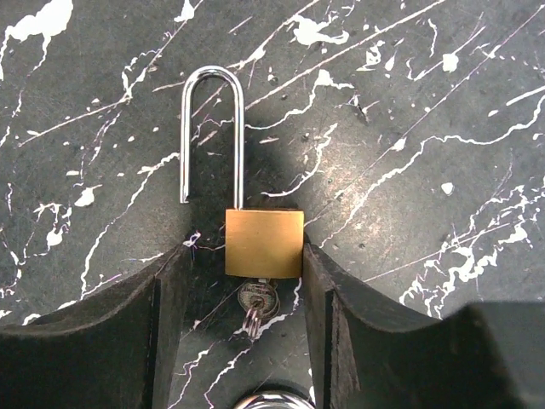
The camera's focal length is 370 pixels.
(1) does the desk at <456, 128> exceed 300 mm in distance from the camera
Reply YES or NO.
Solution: NO.
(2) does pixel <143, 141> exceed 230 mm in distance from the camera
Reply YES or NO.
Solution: NO.
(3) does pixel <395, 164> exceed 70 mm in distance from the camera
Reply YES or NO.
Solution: YES.
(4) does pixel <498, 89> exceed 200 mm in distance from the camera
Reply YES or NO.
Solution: NO.
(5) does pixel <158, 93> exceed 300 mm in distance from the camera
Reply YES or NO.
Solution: NO.
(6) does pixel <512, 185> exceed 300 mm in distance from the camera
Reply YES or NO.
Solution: NO.
